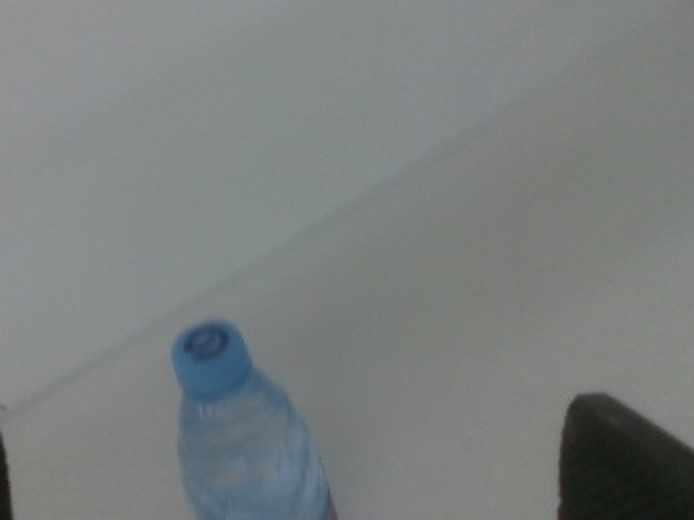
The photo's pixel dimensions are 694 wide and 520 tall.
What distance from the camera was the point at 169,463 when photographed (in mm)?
531

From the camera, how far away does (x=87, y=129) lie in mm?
538

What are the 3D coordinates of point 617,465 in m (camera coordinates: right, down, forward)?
(0.030, 0.023, 0.106)

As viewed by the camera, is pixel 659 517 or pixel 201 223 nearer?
pixel 659 517

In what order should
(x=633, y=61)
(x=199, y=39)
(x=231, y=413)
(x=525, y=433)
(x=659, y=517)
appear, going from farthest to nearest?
(x=633, y=61) → (x=199, y=39) → (x=525, y=433) → (x=231, y=413) → (x=659, y=517)

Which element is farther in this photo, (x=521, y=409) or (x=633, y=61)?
(x=633, y=61)

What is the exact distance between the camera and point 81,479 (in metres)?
0.53

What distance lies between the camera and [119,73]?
53.5cm

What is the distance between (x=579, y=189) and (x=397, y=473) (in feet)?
0.84

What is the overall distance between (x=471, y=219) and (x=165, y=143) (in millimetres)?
220

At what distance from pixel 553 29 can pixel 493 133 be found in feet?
0.38

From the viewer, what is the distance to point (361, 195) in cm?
69.5

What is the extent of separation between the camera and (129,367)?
0.60 m

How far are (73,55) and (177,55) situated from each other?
69 millimetres

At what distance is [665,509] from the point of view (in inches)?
3.82

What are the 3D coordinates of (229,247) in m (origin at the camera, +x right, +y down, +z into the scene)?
(-0.085, -0.009, 0.652)

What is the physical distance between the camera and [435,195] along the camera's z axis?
673mm

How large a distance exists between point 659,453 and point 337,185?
1.955 feet

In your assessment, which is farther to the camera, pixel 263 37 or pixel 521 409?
pixel 263 37

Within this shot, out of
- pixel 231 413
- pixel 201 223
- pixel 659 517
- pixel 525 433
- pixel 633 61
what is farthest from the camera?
pixel 633 61

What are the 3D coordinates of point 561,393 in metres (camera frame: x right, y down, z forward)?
(0.118, 0.074, 0.521)

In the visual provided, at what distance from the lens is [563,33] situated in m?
0.77

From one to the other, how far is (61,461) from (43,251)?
0.428 ft
